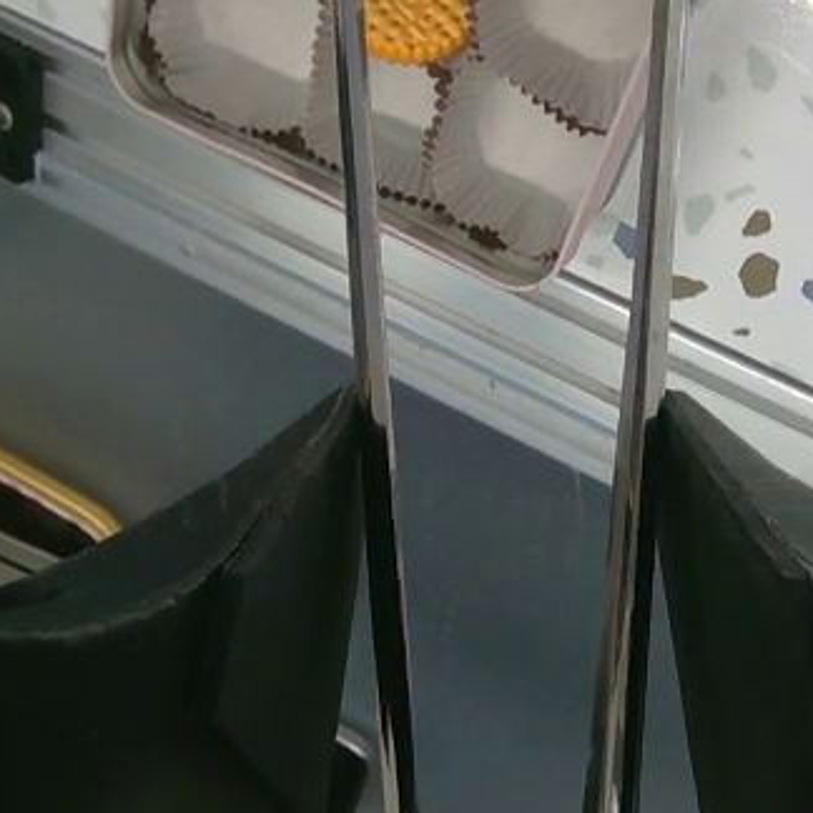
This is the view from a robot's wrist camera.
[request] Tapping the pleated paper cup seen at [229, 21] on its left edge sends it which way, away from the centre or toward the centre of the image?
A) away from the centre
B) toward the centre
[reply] B) toward the centre
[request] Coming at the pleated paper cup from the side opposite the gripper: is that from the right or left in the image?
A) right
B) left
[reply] B) left
